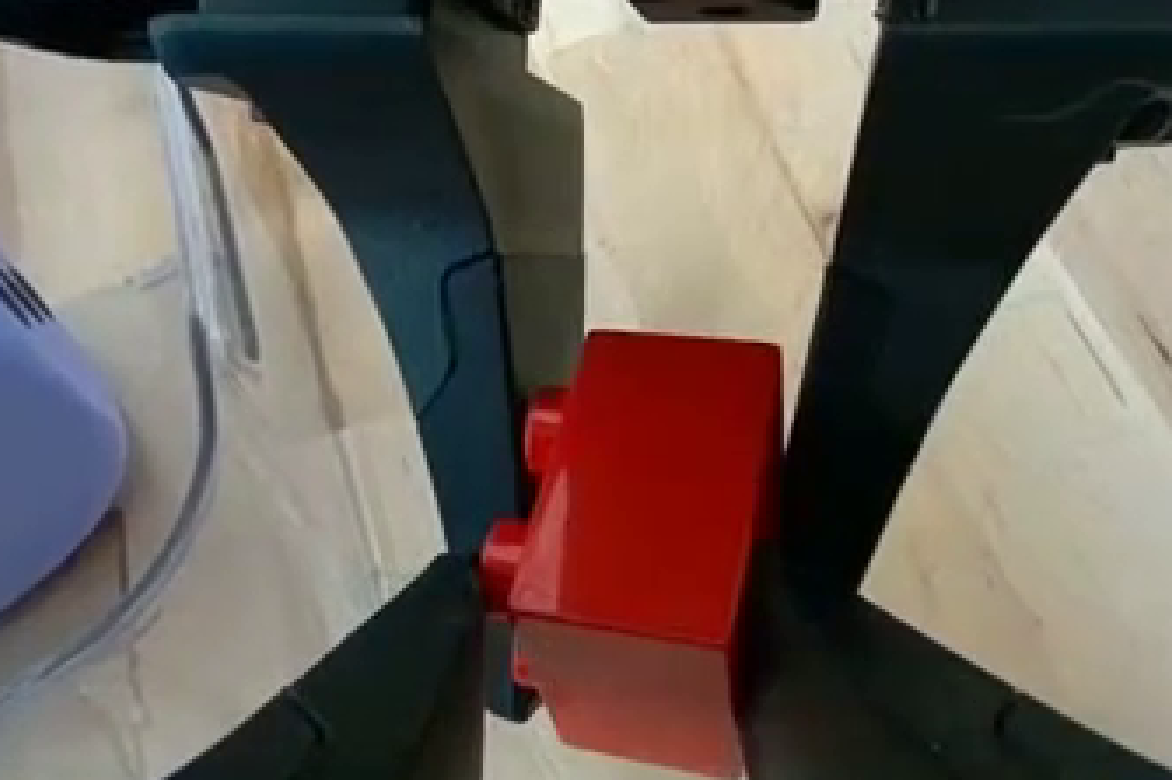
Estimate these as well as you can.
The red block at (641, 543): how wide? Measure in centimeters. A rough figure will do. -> roughly 2 centimeters
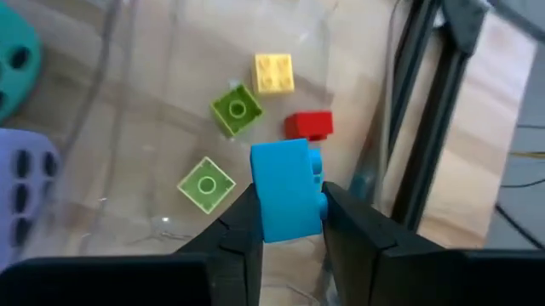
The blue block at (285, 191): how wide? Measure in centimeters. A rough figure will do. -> roughly 2 centimeters
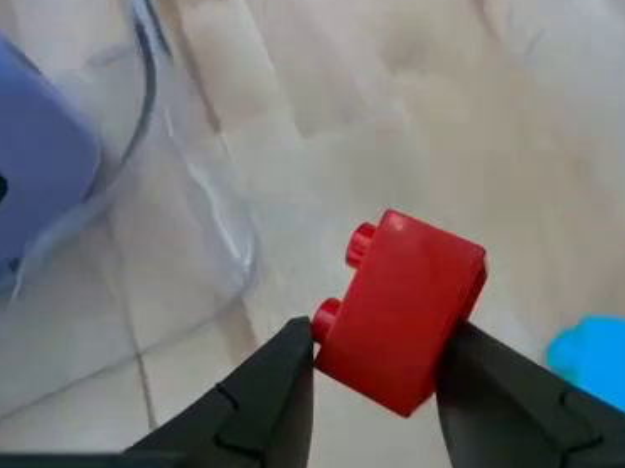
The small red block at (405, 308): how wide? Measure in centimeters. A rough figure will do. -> roughly 2 centimeters
